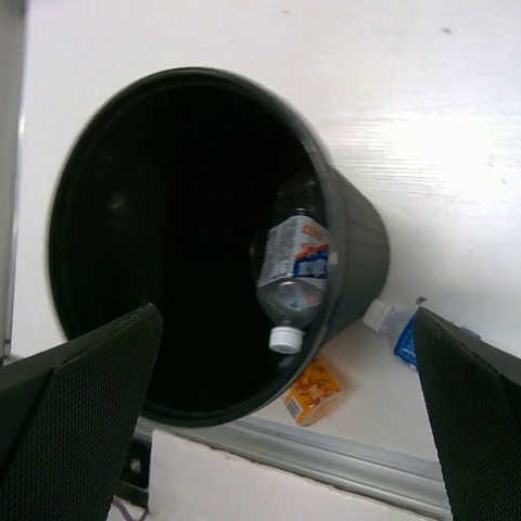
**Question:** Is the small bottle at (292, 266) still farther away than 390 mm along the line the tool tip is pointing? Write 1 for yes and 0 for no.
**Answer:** 0

